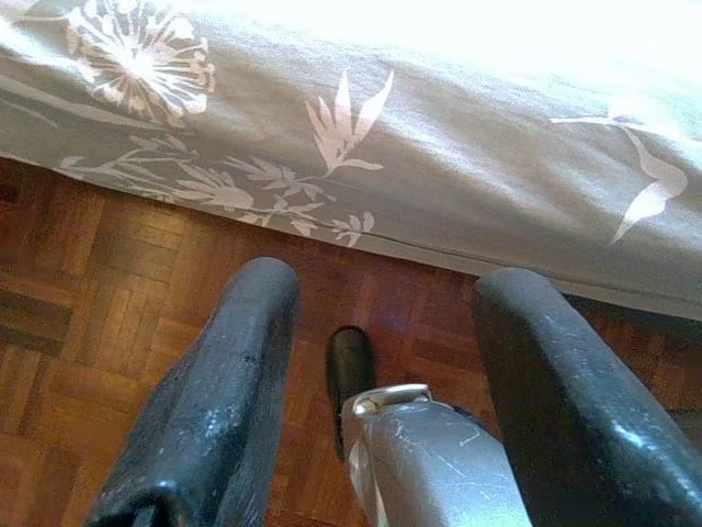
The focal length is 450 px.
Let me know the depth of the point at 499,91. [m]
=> 0.243 metres
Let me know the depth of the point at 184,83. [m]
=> 0.260 metres
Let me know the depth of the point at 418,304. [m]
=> 0.689 metres
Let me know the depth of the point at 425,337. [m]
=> 0.689 metres
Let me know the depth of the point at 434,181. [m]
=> 0.271 metres
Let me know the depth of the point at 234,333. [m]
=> 0.069 metres
